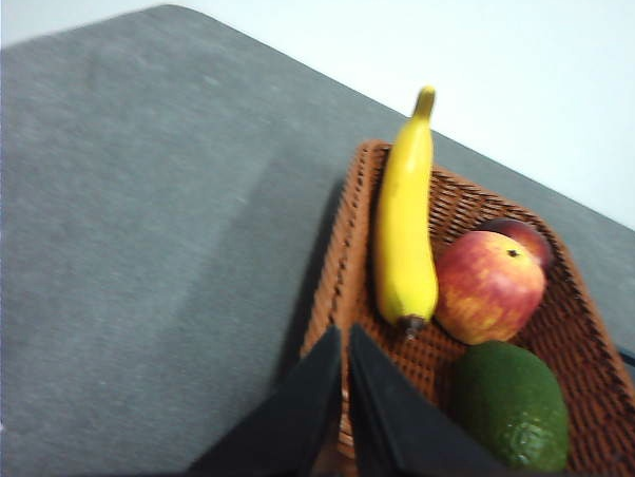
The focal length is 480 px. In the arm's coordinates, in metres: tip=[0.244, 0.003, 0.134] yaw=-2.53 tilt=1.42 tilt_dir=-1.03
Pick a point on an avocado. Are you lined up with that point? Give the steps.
Avocado: pixel (514, 405)
Spot straight below the gripper: below the image
Gap right in the image: about 0.114 m
Gap up in the image: about 0.063 m
Image right, in the arm's axes = (cos(yaw), sin(yaw)) = (cos(-2.53), sin(-2.53)) = (-0.819, -0.574)
Image up, in the arm's axes = (-sin(yaw), cos(yaw)) = (0.574, -0.819)
Move = gap right * image right + gap up * image up = 0.114 * (-0.819, -0.574) + 0.063 * (0.574, -0.819) = (-0.057, -0.117) m
Goal = tip + move = (0.244, 0.003) + (-0.057, -0.117) = (0.187, -0.114) m
Distance to move = sqrt((-0.057)^2 + (-0.117)^2) = 0.130 m
Lined up (within 0.02 m)? 0.130 >= 0.02, so no
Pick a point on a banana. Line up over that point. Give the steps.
Banana: pixel (406, 225)
Spot straight below the gripper: below the image
Gap right in the image: about 0.069 m
Gap up in the image: about 0.195 m
Image right, in the arm's axes = (cos(yaw), sin(yaw)) = (cos(-2.53), sin(-2.53)) = (-0.819, -0.574)
Image up, in the arm's axes = (-sin(yaw), cos(yaw)) = (0.574, -0.819)
Move = gap right * image right + gap up * image up = 0.069 * (-0.819, -0.574) + 0.195 * (0.574, -0.819) = (0.055, -0.199) m
Goal = tip + move = (0.244, 0.003) + (0.055, -0.199) = (0.299, -0.196) m
Distance to move = sqrt(0.055^2 + (-0.199)^2) = 0.206 m
Lined up already (within 0.02 m)? 0.206 >= 0.02, so no
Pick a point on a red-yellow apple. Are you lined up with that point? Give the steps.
Red-yellow apple: pixel (487, 285)
Spot straight below the gripper: below the image
Gap right in the image: about 0.118 m
Gap up in the image: about 0.147 m
Image right, in the arm's axes = (cos(yaw), sin(yaw)) = (cos(-2.53), sin(-2.53)) = (-0.819, -0.574)
Image up, in the arm's axes = (-sin(yaw), cos(yaw)) = (0.574, -0.819)
Move = gap right * image right + gap up * image up = 0.118 * (-0.819, -0.574) + 0.147 * (0.574, -0.819) = (-0.012, -0.188) m
Goal = tip + move = (0.244, 0.003) + (-0.012, -0.188) = (0.232, -0.185) m
Distance to move = sqrt((-0.012)^2 + (-0.188)^2) = 0.188 m
Lined up (within 0.02 m)? 0.188 >= 0.02, so no
